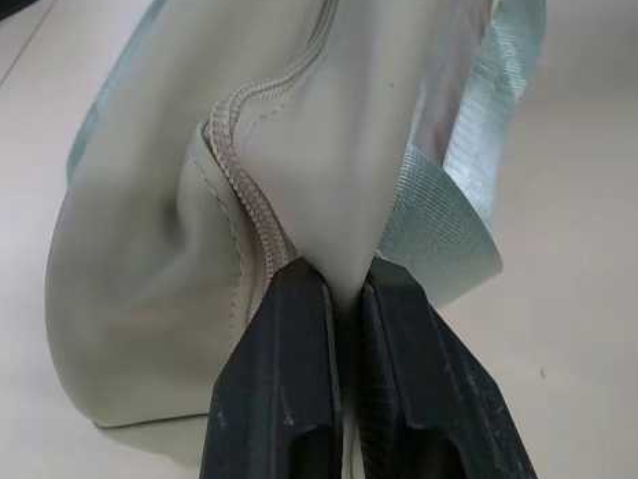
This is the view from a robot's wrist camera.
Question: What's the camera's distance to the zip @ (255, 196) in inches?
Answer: 3.6 inches

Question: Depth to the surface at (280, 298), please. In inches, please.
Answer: 2.9 inches

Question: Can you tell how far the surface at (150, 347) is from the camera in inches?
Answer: 4.3 inches

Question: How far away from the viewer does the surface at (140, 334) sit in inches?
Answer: 4.1 inches

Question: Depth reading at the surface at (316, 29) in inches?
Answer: 4.1 inches

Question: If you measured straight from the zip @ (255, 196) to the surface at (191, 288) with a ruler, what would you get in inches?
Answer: 0.9 inches

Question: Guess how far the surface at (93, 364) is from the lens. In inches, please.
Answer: 4.2 inches

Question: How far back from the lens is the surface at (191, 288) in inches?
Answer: 4.0 inches

